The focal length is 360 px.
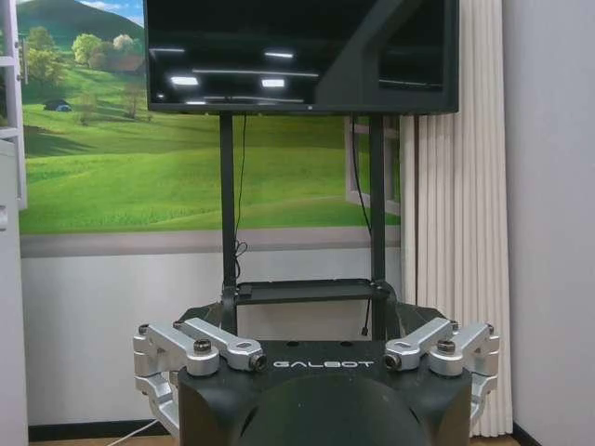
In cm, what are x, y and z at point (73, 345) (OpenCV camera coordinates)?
(-81.7, 45.2, 135.0)

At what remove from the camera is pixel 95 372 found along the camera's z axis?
135.9 centimetres

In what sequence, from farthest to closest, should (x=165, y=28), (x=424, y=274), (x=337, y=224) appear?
(x=337, y=224)
(x=424, y=274)
(x=165, y=28)

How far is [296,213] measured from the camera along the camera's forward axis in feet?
4.51

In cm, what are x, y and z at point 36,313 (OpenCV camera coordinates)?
(-94.7, 33.0, 133.6)

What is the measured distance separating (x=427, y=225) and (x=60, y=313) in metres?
1.37

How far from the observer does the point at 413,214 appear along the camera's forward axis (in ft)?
4.18

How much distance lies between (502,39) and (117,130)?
1.43 m

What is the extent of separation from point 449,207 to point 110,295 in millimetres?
1274

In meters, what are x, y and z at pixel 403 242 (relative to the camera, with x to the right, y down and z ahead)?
(0.403, 0.063, 1.322)

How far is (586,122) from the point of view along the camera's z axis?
99.1 centimetres

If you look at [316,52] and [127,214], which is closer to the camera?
[316,52]

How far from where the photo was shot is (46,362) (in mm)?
1347

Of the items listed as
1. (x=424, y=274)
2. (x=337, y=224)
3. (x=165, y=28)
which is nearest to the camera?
(x=165, y=28)

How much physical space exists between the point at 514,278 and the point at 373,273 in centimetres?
50.7

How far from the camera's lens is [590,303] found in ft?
3.28

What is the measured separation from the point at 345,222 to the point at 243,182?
16.30 inches

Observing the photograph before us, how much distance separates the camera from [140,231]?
1.35m

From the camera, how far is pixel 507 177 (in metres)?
1.30

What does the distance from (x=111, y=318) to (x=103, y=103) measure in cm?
79.4

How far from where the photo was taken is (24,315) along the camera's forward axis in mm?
1314

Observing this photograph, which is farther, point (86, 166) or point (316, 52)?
point (86, 166)

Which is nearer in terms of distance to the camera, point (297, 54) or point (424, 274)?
point (297, 54)
